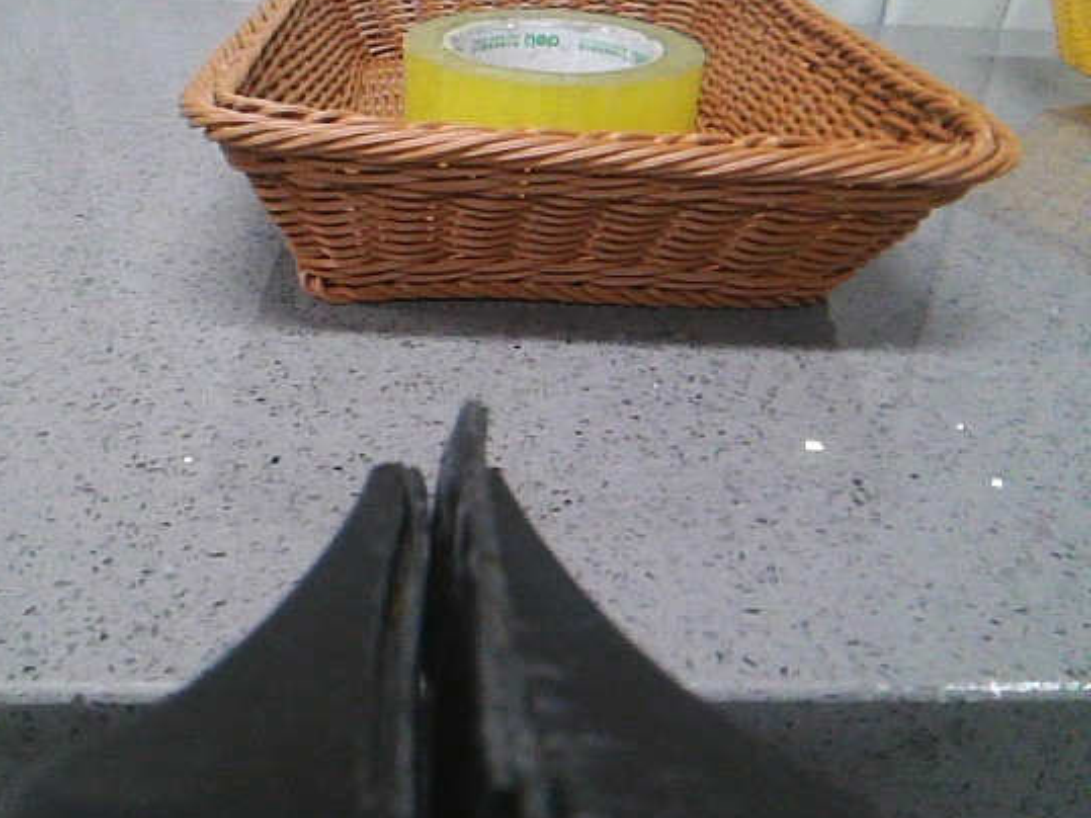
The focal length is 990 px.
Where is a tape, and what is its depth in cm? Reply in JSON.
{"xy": [616, 84], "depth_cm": 32.2}
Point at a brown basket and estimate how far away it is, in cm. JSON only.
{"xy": [391, 203], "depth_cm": 27.9}
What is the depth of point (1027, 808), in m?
0.196
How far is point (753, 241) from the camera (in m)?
0.290
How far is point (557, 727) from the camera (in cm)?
6.0
